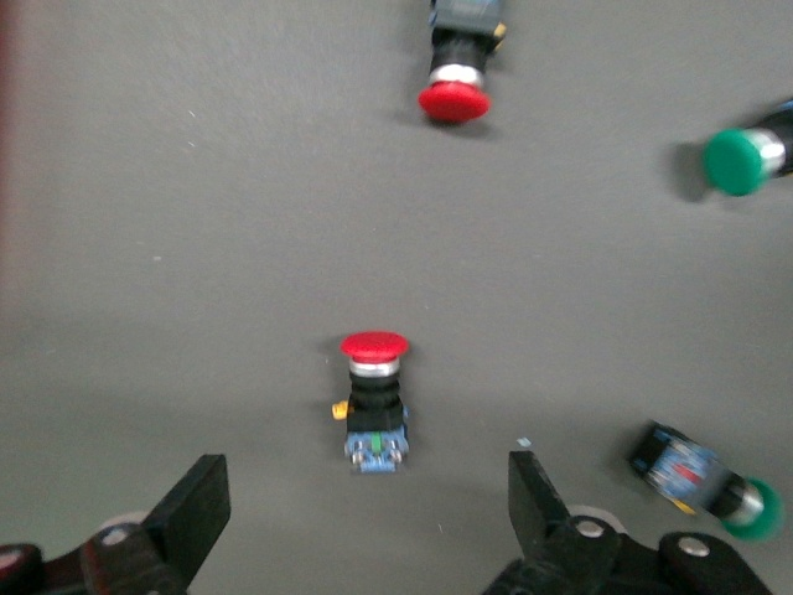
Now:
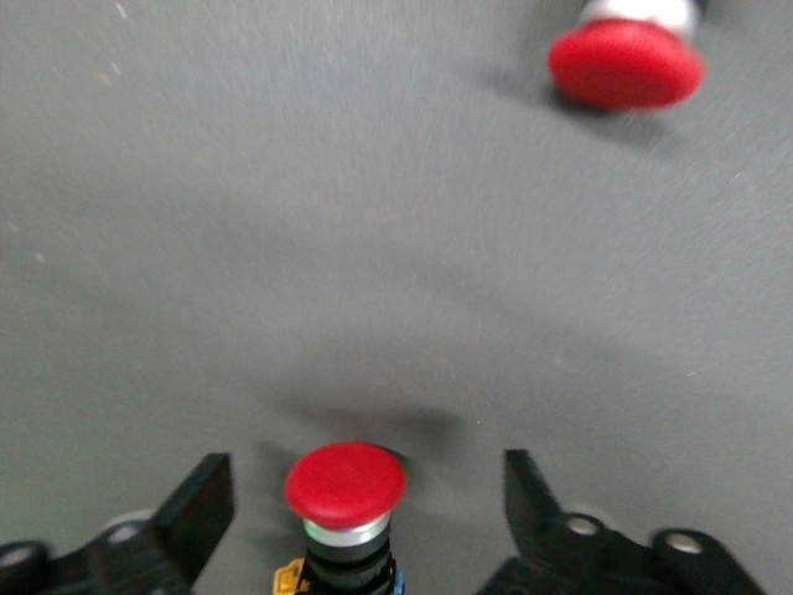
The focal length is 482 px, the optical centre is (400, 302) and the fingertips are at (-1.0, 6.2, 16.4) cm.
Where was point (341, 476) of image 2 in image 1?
[370, 340]
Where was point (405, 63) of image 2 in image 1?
[347, 116]
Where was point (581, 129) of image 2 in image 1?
[447, 134]
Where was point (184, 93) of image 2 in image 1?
[232, 152]
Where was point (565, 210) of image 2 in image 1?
[447, 177]
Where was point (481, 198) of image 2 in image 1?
[401, 179]
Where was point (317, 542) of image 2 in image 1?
[360, 376]
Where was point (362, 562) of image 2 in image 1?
[386, 387]
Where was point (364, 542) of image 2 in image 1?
[387, 375]
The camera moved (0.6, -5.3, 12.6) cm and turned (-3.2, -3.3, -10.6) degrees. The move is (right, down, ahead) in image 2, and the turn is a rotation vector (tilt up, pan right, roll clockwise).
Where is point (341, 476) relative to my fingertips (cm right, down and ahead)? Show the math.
Match in image 1: (370, 340)
Lens distortion: small
Corrected for the turn = (370, 340) rotated by (3.2, 3.3, 10.6) degrees = (394, 310)
Parallax in y = 310 - 476 = -166 px
Pixels from centre = 310 - 302 = 8 px
Depth = (focal length × move down - pixels from centre × move ahead) / parallax = (482 × (-5.3) - 8 × 12.6) / (-166) = (-2554.6 - 100.8) / (-166) = -2655.4 / (-166) = 16.0 cm
Right of the camera = (x - centre x) × depth / focal length = (341 - 400) × 16.0 / 482 = -2.0 cm
Down from the camera = (y - centre y) × depth / focal length = (476 - 302) × 16.0 / 482 = 5.8 cm
Offset = (right, down, depth) - fingertips = (-2.0, 5.8, 16.0) - (-1.0, 6.2, 16.4) = (-1.0, -0.4, -0.4) cm
Is that point where the fingertips would close? yes
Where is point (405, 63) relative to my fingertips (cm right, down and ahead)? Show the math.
Match in image 1: (347, 116)
Lens distortion: small, but the parallax is too slight for a reliable depth
Depth ≈ 14.8 cm
Right of the camera = (x - centre x) × depth / focal length = (405 - 400) × 14.8 / 482 = 0.2 cm
Down from the camera = (y - centre y) × depth / focal length = (63 - 302) × 14.8 / 482 = -7.3 cm
Offset = (right, down, depth) - fingertips = (0.2, -7.3, 14.8) - (-1.0, 6.2, 16.4) = (1.2, -13.5, -1.6) cm
Is that point where the fingertips would close? no
